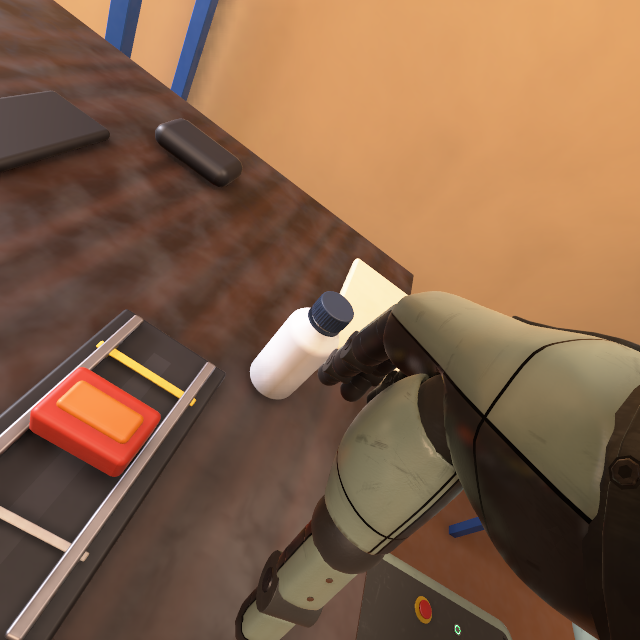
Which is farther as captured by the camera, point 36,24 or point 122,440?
point 36,24

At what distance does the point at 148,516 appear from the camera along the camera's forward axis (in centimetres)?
22.2

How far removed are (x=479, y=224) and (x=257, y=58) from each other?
2.073 feet

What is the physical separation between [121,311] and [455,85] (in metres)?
0.788

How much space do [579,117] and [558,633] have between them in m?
1.638

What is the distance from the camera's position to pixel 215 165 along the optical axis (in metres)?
0.438

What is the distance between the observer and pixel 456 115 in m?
0.788

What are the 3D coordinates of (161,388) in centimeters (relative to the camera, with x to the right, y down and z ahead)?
(-10.9, 4.7, 25.7)

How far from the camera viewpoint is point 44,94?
1.222 ft

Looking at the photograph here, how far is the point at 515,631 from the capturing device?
122.4 centimetres

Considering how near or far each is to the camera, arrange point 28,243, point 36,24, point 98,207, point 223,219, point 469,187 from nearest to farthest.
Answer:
1. point 28,243
2. point 98,207
3. point 223,219
4. point 36,24
5. point 469,187

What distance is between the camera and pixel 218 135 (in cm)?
53.6

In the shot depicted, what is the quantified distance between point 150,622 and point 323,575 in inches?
6.07

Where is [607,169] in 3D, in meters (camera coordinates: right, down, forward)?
(0.592, -0.310, 0.772)

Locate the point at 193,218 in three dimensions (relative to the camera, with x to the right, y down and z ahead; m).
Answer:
(-0.135, -0.109, 0.401)

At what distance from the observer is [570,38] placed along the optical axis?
2.208 feet

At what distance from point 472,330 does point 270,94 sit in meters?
0.944

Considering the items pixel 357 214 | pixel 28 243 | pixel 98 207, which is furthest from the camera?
pixel 357 214

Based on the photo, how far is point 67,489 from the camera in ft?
0.649

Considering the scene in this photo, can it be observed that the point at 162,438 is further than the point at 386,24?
No

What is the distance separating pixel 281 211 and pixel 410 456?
0.463 meters

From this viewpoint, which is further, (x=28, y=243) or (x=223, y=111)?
(x=223, y=111)

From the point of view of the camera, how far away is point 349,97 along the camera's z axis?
82.2cm
